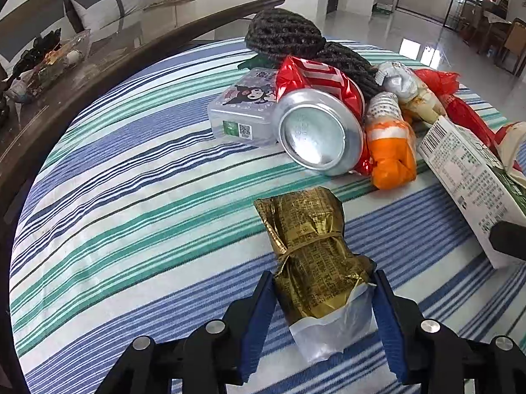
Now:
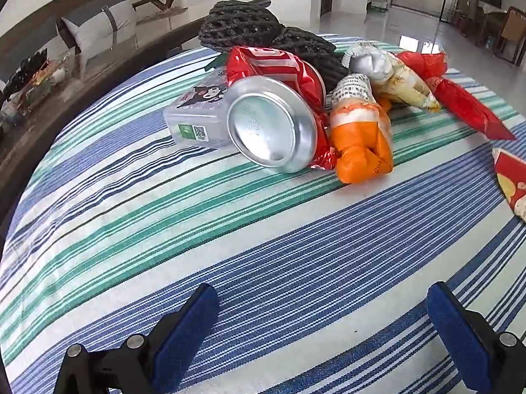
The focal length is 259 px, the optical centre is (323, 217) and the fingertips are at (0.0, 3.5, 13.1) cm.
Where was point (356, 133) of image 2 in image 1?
[391, 147]
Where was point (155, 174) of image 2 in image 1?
[197, 166]
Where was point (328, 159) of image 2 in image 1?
[366, 167]
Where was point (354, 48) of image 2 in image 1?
[387, 68]
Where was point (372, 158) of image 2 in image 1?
[402, 169]
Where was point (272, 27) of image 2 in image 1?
[316, 40]
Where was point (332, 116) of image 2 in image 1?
[369, 130]
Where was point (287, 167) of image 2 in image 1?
[330, 171]
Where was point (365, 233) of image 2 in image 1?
[395, 230]
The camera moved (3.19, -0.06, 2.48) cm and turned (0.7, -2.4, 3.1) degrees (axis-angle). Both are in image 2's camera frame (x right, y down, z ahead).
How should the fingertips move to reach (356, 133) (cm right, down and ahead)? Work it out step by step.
Same point in image 1: (391, 147)
Lens distortion: small
With the camera's turn undone = (391, 147) rotated by (-0.7, 2.4, -3.1) degrees = (399, 146)
Shift in x = 399 - 356 = 43 px
Pixels from centre = 399 - 323 = 76 px
Depth = (focal length * move right - pixels from centre * move ahead) / shift = (259 * 3.19 - 76 * 2.48) / 43 = (826.21 - 188.48) / 43 = 637.73 / 43 = 14.8 cm
Right of the camera ≈ 2.0 cm
Down from the camera ≈ -5.0 cm
From the fingertips = (right, down, depth) - fingertips = (2.0, -5.0, 14.8) - (0.0, 3.5, 13.1) = (2.0, -8.5, 1.7) cm
Between the fingers? no
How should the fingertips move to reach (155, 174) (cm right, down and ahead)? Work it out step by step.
Same point in image 1: (197, 166)
Lens distortion: too large to triangulate
Estimated depth ≈ 15.6 cm
Right of the camera ≈ -12.1 cm
Down from the camera ≈ -3.1 cm
From the fingertips = (right, down, depth) - fingertips = (-12.1, -3.1, 15.6) - (0.0, 3.5, 13.1) = (-12.1, -6.6, 2.5) cm
Between the fingers? no
